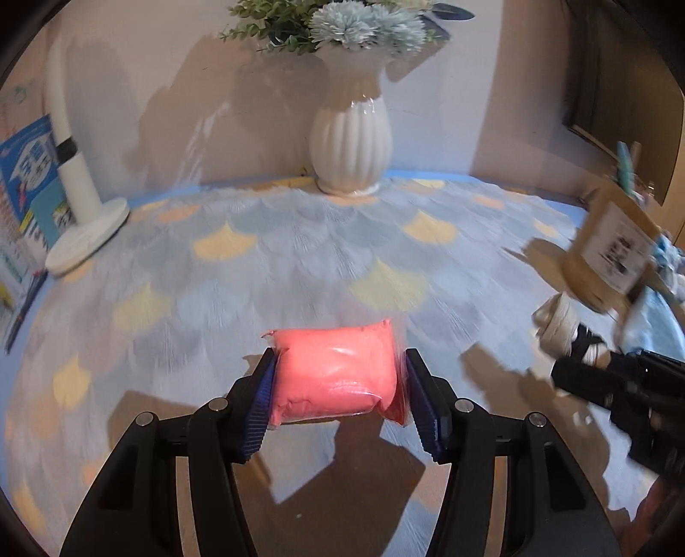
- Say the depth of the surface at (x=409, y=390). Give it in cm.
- roughly 9.6 cm
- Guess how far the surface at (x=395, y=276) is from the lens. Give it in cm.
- roughly 19.4 cm
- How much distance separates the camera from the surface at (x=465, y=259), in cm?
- roughly 21.2 cm
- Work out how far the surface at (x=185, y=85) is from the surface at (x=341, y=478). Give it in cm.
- roughly 40.9 cm
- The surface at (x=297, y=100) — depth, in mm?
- roughly 268 mm
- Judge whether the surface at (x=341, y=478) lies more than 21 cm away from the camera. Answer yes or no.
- no
